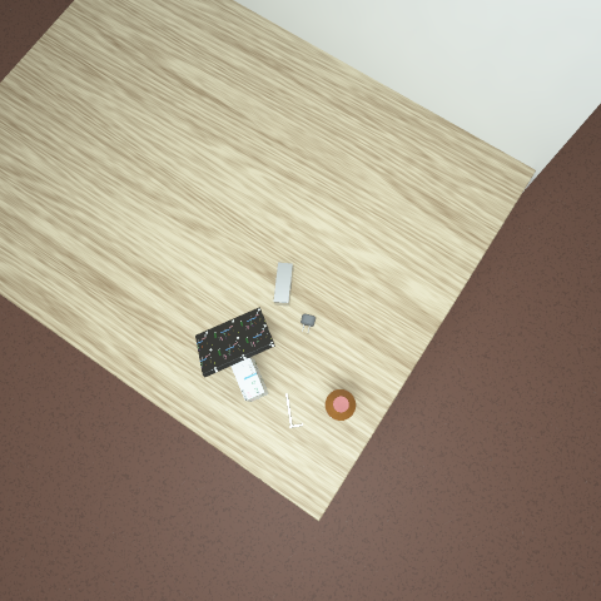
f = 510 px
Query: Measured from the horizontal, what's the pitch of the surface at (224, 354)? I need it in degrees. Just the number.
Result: 40
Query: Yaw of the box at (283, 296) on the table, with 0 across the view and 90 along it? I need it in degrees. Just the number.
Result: 84
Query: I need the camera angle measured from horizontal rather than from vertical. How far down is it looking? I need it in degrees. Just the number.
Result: 77
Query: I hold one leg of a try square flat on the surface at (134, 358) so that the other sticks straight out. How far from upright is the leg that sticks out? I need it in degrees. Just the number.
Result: 0
